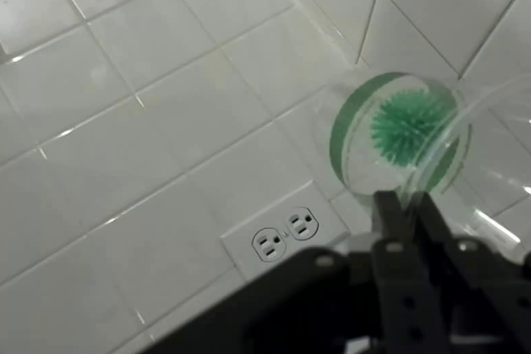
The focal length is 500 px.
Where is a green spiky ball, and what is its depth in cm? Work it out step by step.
Location: (409, 119)
Opposite edges: (382, 156), (428, 92)
Span in pixels = √((428 − 382)² + (156 − 92)²) = 79 px
Actual span ≈ 3.1 cm
Distance from the camera = focal length × actual span ÷ span in pixels = 500 × 3.1 ÷ 79 = 19.6 cm
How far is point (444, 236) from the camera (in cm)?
13.5
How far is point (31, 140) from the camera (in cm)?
53.3
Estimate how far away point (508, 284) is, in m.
0.104
